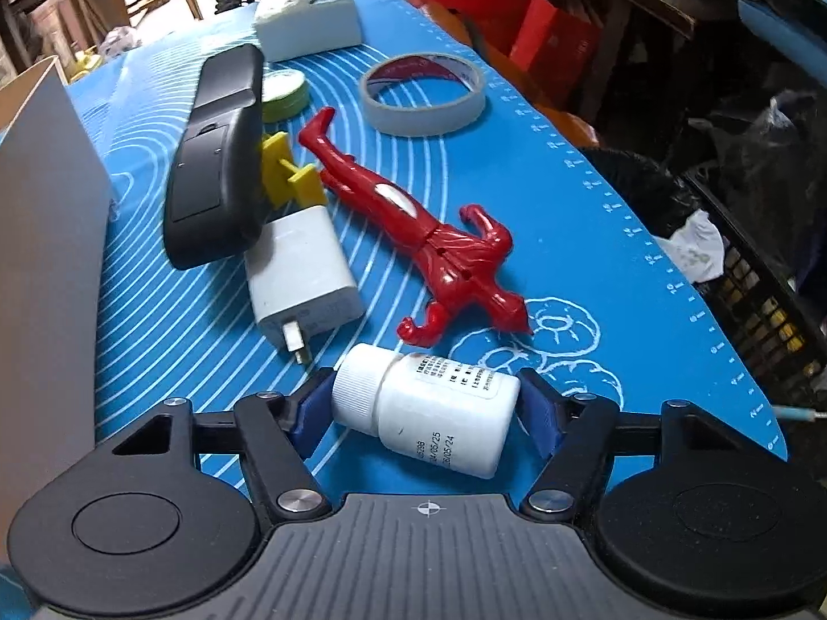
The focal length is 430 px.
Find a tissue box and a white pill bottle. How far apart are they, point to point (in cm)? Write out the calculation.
Tissue box: pixel (289, 27), depth ≈ 30.9 cm
White pill bottle: pixel (445, 413), depth ≈ 13.1 cm
Gap in the image plane ≈ 29.0 cm
Depth gap = 30.9 - 13.1 = 17.8 cm
Total distance = √(gap in the image plane² + depth gap²) = √(29.0² + 17.8²) = 34.0 cm
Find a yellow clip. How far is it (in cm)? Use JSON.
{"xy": [293, 176], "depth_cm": 19.8}
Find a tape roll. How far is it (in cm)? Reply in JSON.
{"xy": [447, 117], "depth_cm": 25.7}
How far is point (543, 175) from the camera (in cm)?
24.1
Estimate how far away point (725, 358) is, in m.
0.173
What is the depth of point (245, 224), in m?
0.165
